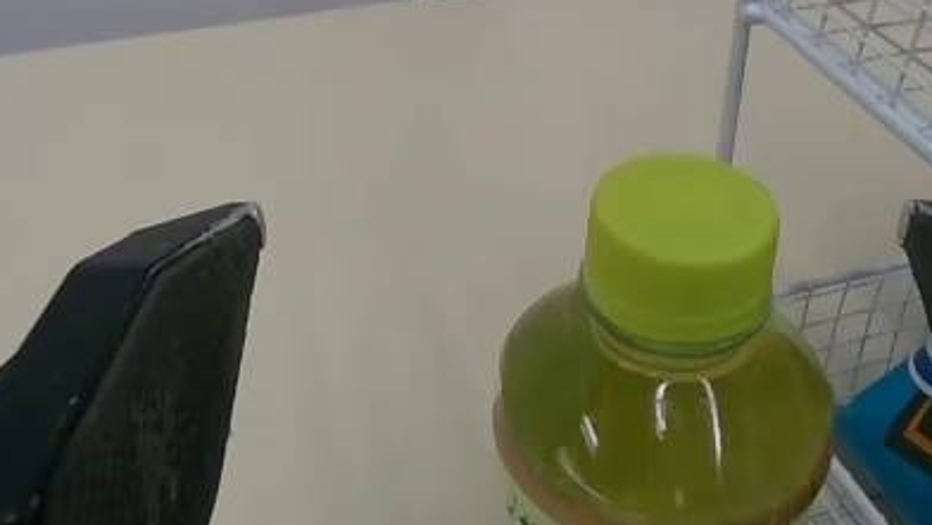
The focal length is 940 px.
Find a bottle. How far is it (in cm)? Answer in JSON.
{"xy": [657, 473], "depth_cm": 14.8}
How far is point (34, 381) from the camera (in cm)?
6.4
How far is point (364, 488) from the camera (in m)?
0.28
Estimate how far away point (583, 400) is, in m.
0.15
